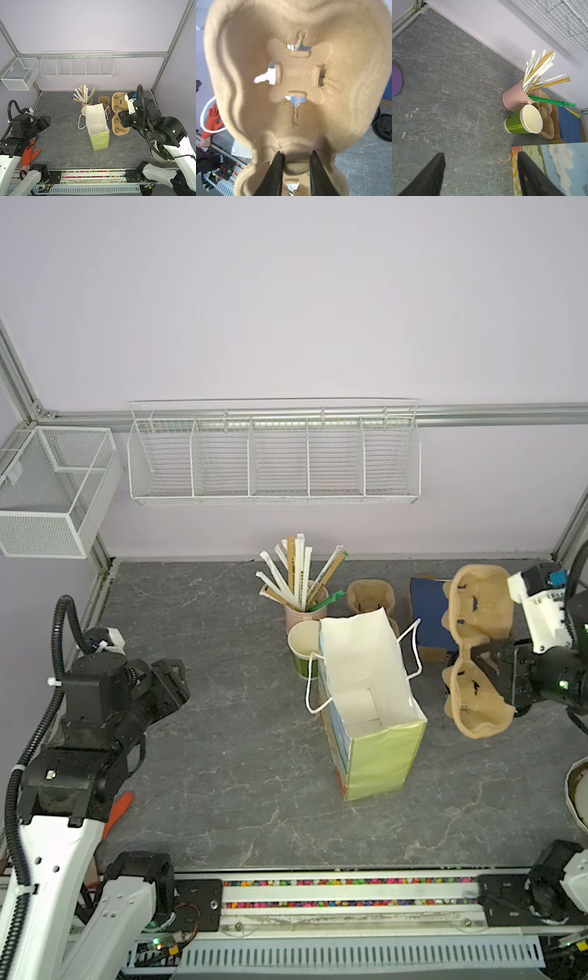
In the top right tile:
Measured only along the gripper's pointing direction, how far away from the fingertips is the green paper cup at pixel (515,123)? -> In the pointing direction, the distance still to close between the jaws and the green paper cup at pixel (515,123) is 22.8 cm.
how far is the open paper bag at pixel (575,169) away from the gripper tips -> The Euclidean distance from the gripper fingertips to the open paper bag at pixel (575,169) is 26.1 cm.
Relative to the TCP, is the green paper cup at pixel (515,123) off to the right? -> yep
